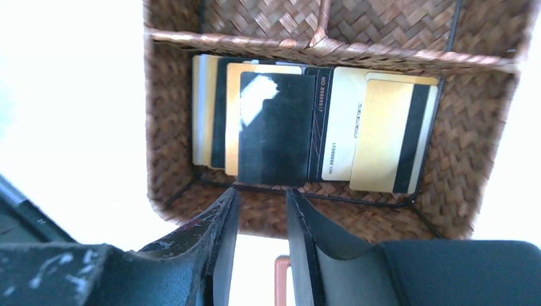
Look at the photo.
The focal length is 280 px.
Between pixel (310, 71) and pixel (246, 283), which is further from where the shot was taken? Format: JSON
Answer: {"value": "pixel (246, 283)"}
I'm trying to figure out if pixel (39, 85) or pixel (302, 269) is closer to the camera. Which? Format: JSON
Answer: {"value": "pixel (302, 269)"}
Which is further off, pixel (163, 22) or pixel (333, 33)? Format: JSON
Answer: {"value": "pixel (333, 33)"}
Looking at this photo, what's the depth of pixel (169, 47) in centimetres? Format: JSON
Answer: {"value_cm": 17.2}
How far from pixel (39, 85) is pixel (302, 269) in centimetres? Format: JSON
Answer: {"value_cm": 28.3}
Please estimate how far pixel (169, 47) lies from pixel (163, 22). I need it in centimetres. Format: JSON
Answer: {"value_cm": 1.5}
Say how far pixel (310, 71) is from pixel (246, 283). I need it in centimetres. Format: JSON
Answer: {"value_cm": 20.4}
